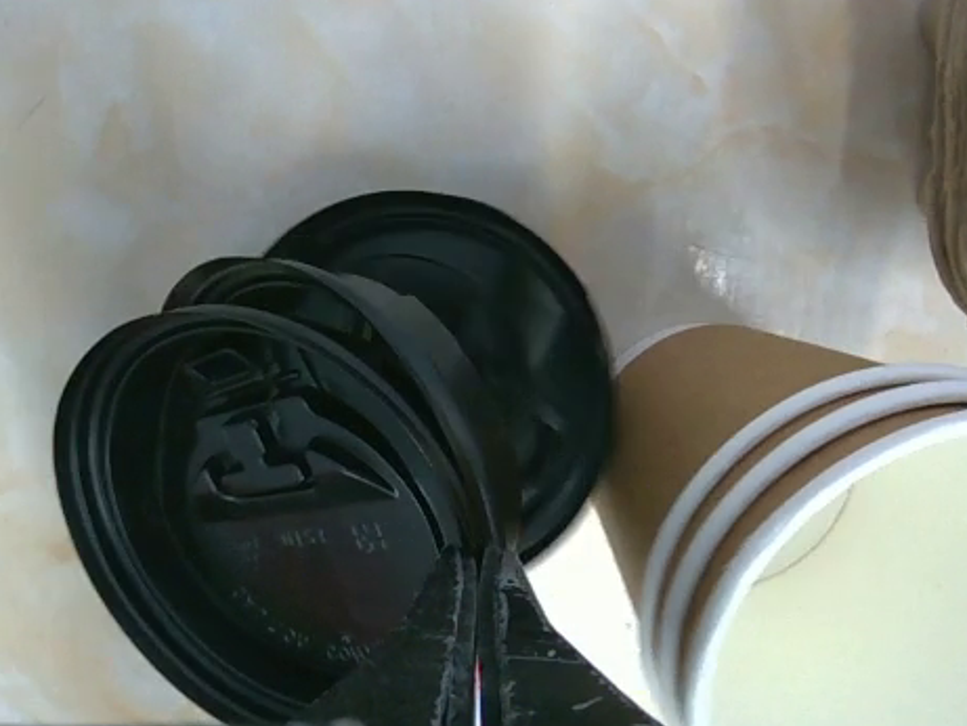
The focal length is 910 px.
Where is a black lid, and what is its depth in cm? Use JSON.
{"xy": [431, 244], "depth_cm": 20.1}
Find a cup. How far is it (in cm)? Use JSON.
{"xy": [913, 548], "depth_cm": 20.3}
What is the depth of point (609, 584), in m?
0.265
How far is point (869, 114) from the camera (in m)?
0.228
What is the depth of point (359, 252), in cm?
20.1
